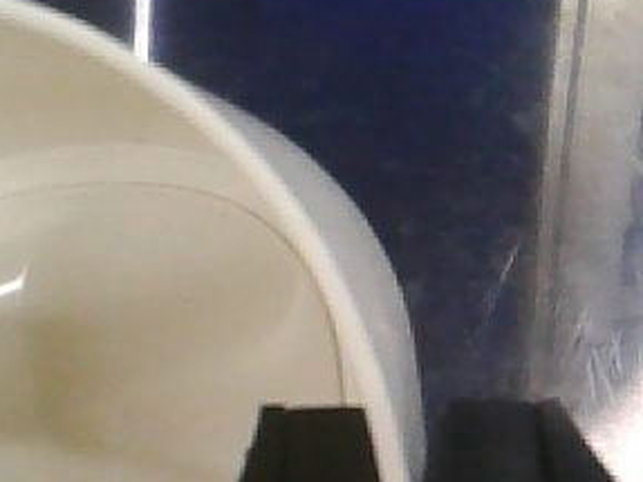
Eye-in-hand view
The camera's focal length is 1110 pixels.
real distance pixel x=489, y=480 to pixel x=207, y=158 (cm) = 8.0
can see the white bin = Yes.
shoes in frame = No.
